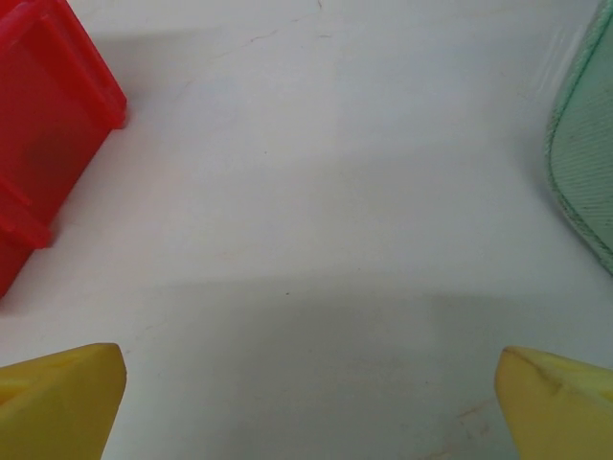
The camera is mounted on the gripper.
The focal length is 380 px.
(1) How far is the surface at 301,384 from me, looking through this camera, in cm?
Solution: 14.0 cm
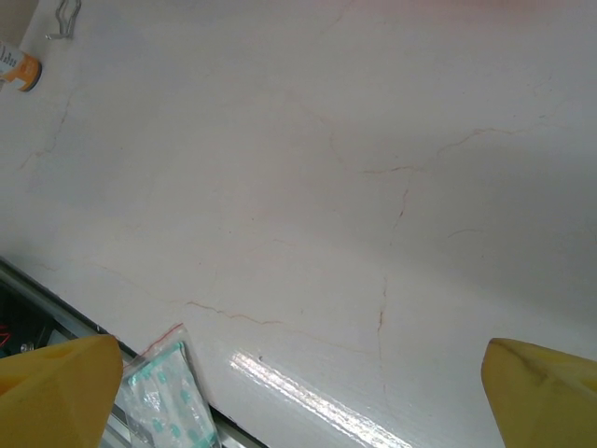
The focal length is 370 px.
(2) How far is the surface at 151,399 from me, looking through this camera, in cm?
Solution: 31.9 cm
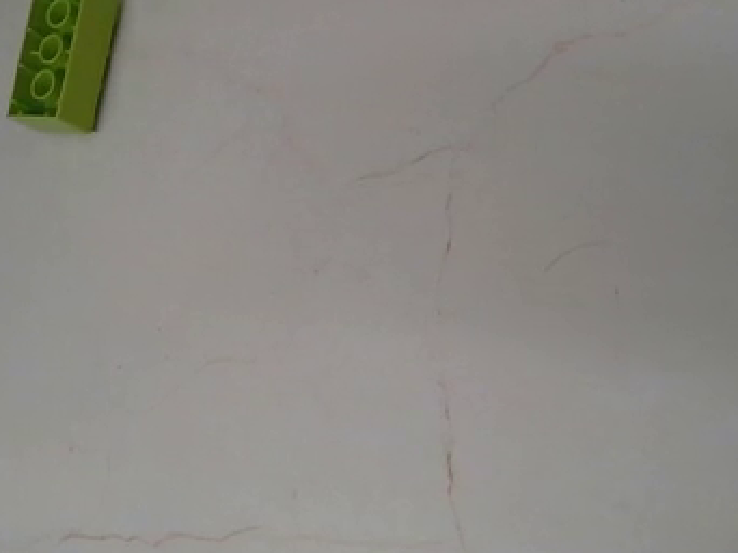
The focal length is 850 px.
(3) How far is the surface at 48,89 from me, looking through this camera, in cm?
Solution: 37.2 cm
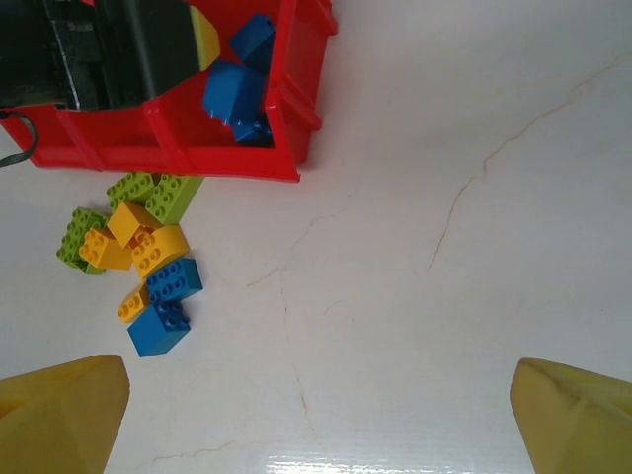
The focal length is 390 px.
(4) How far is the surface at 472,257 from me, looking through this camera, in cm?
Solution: 27.2 cm
